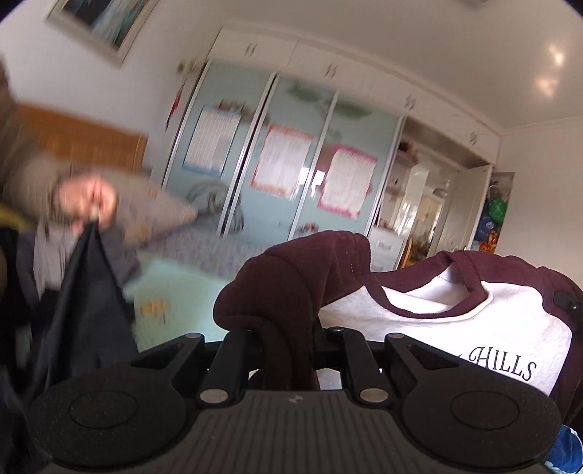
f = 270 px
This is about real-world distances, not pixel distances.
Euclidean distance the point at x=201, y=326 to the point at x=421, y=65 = 9.5 feet
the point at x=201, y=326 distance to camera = 2.2 feet
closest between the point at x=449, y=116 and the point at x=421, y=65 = the point at x=421, y=65
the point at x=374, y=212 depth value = 9.0 feet
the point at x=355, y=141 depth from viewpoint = 8.5 feet
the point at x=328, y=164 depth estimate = 8.7 feet
